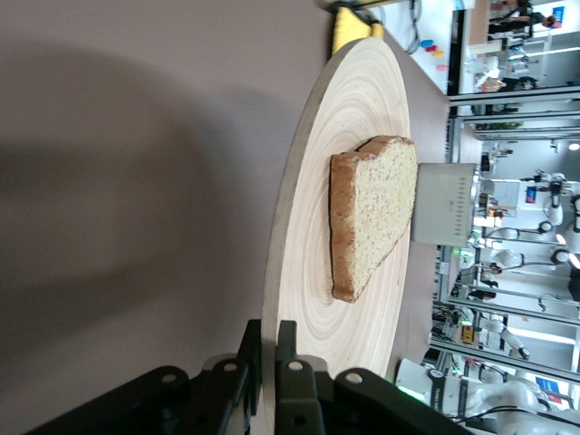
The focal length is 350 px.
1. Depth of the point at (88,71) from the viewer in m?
0.224 m
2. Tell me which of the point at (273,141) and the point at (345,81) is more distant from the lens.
the point at (273,141)
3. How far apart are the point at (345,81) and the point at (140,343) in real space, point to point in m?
0.244 m
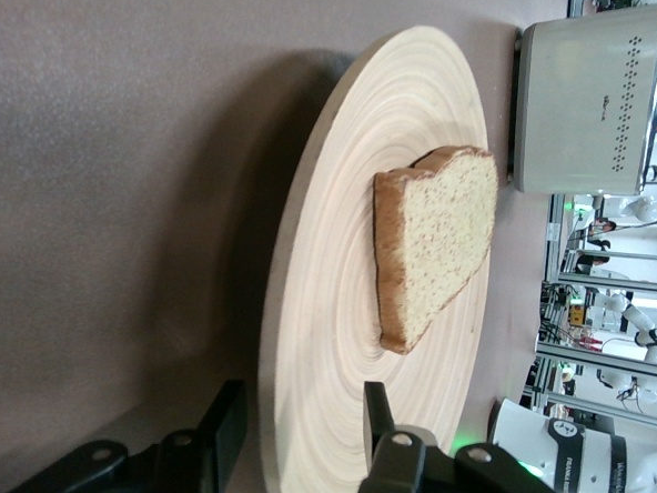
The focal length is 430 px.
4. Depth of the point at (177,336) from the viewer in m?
0.154 m
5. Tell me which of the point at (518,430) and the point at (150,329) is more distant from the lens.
the point at (518,430)
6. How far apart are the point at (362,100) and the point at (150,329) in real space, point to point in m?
0.124 m
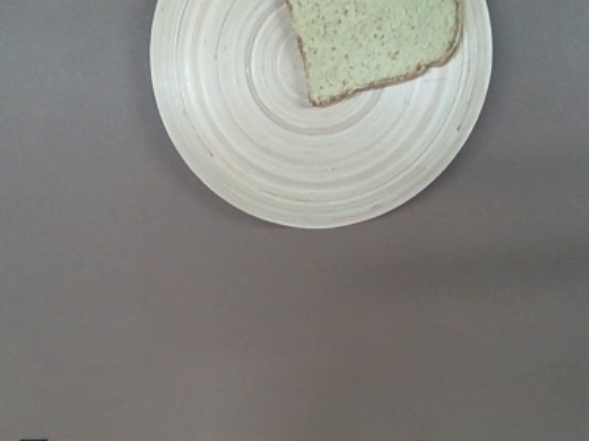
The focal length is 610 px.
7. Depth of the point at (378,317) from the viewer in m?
0.633 m
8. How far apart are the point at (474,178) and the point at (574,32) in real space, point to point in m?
0.159 m
